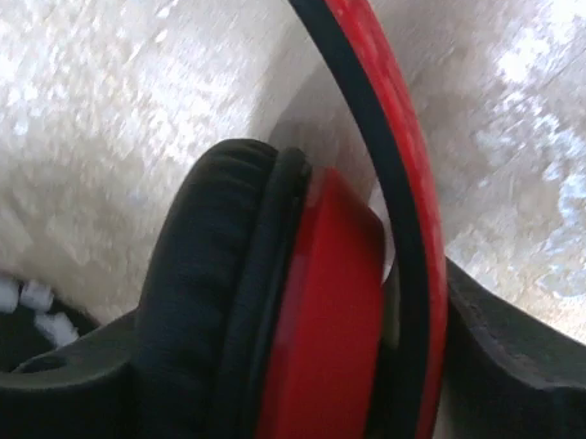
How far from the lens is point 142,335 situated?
0.265ft

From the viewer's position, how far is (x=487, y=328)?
90mm

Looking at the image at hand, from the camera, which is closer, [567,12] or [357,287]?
[357,287]

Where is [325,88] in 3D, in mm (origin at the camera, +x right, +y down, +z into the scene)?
(8, -31, 130)

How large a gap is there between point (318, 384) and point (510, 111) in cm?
8.1

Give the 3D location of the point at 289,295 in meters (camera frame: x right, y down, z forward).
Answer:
(0.000, 0.011, 0.085)

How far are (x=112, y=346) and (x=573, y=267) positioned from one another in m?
0.122

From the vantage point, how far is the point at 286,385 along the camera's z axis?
0.260 ft

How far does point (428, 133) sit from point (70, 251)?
0.359 ft

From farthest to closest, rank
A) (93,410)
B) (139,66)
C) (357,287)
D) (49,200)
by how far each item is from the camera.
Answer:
1. (49,200)
2. (139,66)
3. (357,287)
4. (93,410)

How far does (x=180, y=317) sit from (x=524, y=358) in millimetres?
48

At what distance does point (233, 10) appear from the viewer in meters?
0.122

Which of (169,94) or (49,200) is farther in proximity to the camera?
(49,200)

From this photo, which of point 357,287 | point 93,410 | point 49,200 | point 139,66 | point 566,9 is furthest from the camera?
point 49,200

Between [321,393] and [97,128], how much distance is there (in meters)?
0.095

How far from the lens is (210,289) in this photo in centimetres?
8.2

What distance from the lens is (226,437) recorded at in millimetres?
77

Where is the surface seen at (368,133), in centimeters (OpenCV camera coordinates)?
(1.1, -1.3, 8.3)

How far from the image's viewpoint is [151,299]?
8.4 centimetres

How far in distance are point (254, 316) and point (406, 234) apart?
0.088ft

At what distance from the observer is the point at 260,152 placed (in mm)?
102

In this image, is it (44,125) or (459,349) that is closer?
(459,349)

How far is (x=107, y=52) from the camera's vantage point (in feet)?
0.430
